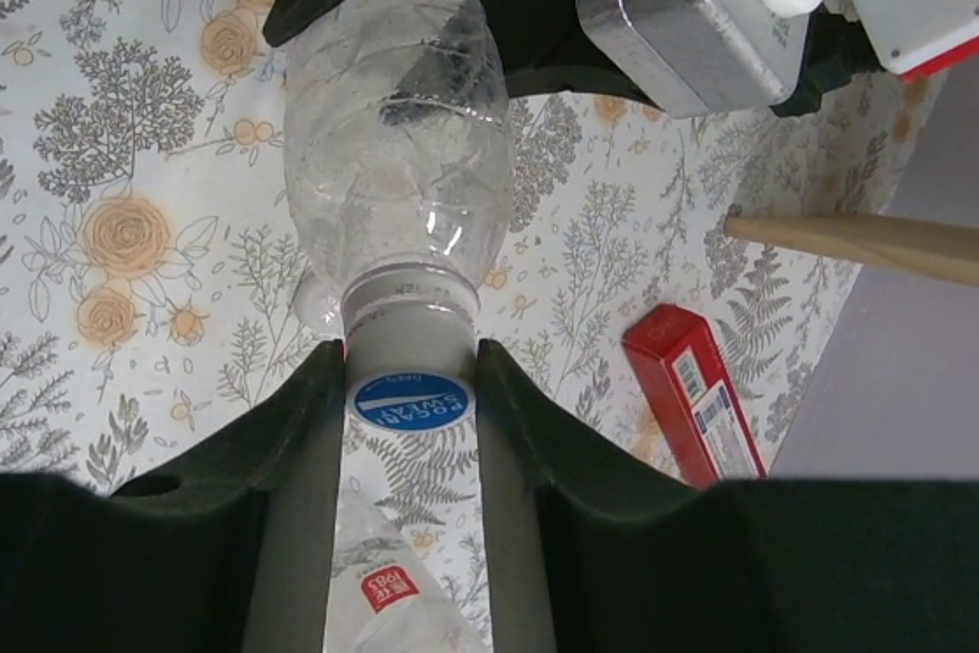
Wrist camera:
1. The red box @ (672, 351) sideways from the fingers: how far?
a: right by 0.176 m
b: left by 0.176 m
a
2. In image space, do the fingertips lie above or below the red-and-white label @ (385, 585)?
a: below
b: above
b
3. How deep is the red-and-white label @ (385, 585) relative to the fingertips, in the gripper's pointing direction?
0.016 m
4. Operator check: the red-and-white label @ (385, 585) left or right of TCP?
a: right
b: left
b
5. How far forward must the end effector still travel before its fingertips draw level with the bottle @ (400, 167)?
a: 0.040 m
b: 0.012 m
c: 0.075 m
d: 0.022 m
a
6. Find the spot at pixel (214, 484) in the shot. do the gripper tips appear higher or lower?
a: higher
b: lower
a
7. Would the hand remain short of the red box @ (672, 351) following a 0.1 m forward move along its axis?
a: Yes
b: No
a
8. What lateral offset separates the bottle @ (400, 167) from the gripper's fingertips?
left by 0.003 m
